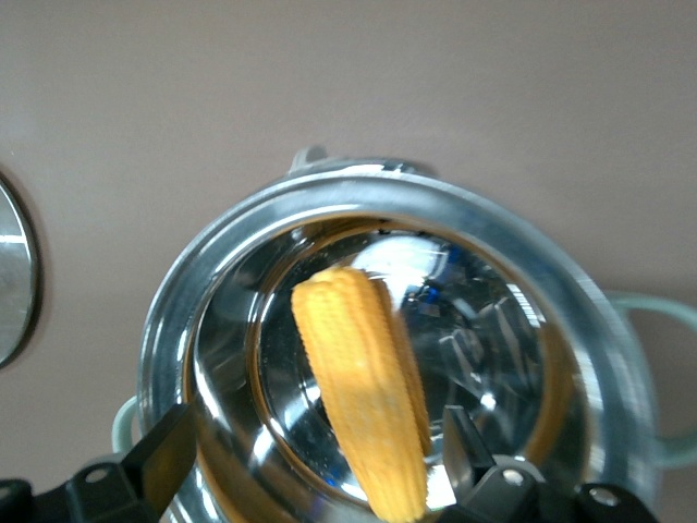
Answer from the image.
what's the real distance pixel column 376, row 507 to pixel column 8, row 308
distance from pixel column 376, row 507 to pixel column 8, row 308 is roughly 40.1 centimeters
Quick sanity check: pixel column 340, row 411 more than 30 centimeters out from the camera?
no
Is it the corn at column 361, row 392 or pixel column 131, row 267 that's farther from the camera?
In this photo, of the corn at column 361, row 392 and pixel column 131, row 267, the more distant one is pixel column 131, row 267.
